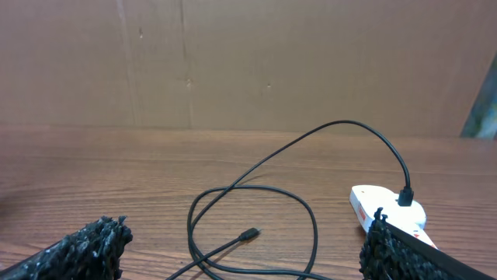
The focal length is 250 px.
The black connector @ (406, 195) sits 269 mm from the gripper's fingertips.
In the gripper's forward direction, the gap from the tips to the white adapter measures 188 mm.
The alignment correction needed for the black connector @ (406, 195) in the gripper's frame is 184 mm right and 108 mm down.
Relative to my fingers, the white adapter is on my right.
